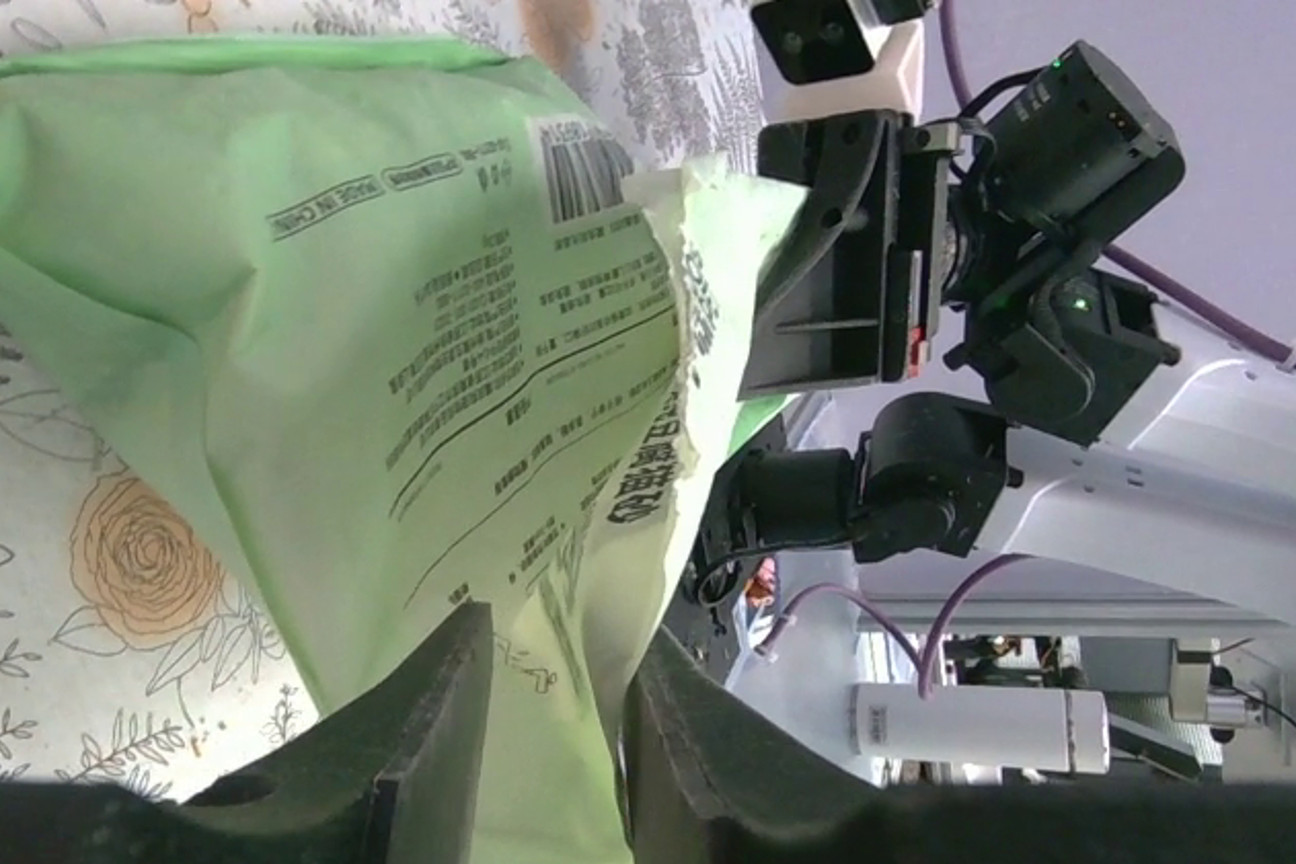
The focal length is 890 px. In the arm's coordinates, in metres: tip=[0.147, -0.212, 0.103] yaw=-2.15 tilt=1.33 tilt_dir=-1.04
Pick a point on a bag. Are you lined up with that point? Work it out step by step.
Bag: at (370, 308)
Going straight down, the gripper lands at: (172, 623)
Gap right in the image ≈ -0.013 m, ignoring height (the point only appears right of the landing spot because of the viewpoint)
Gap up in the image ≈ 0.056 m
Image right, in the arm's axes = (cos(yaw), sin(yaw)) = (cos(-2.15), sin(-2.15)) = (-0.547, -0.837)
Image up, in the arm's axes = (-sin(yaw), cos(yaw)) = (0.837, -0.547)
Move = gap right × image right + gap up × image up = -0.013 × (-0.547, -0.837) + 0.056 × (0.837, -0.547) = (0.054, -0.020) m
New position = tip + move = (0.147, -0.212) + (0.054, -0.020) = (0.201, -0.232) m
Distance to move = √(0.054² + (-0.020)²) = 0.058 m
Lined up (within 0.02 m)? 0.058 ≥ 0.02, so no
